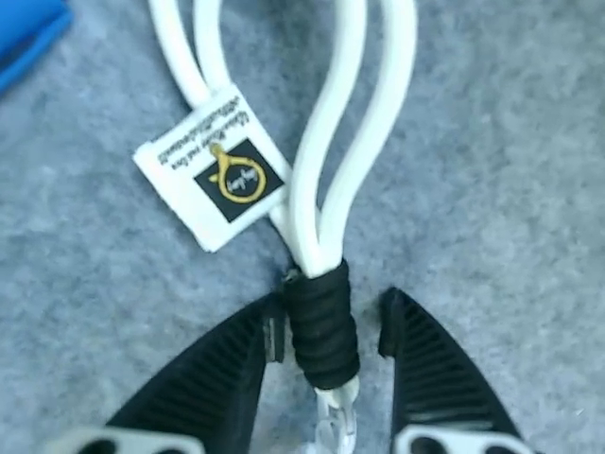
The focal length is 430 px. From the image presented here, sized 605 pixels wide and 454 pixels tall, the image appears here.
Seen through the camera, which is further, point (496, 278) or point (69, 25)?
point (496, 278)

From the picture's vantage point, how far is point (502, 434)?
80 millimetres

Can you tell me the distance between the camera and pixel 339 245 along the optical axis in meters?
0.125

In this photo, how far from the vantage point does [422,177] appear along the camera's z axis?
138mm

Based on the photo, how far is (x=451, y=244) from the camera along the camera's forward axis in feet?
0.478

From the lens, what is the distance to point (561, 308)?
0.157 meters

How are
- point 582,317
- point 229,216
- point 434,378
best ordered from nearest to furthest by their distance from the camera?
1. point 434,378
2. point 229,216
3. point 582,317

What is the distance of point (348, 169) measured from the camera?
0.377 feet

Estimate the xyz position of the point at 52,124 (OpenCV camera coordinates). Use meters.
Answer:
(-0.071, -0.028, 0.115)

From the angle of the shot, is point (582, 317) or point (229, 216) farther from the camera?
point (582, 317)

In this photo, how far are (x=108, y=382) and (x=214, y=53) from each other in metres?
0.107

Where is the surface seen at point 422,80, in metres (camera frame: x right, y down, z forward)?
(0.032, -0.045, 0.130)

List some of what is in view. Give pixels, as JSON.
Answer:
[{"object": "white cord", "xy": [312, 218]}]

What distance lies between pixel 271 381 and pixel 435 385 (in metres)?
0.069

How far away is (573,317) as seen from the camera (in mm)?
159

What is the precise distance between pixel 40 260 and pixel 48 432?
0.200ft

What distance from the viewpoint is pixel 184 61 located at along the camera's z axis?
4.43 inches

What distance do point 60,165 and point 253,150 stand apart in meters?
0.053
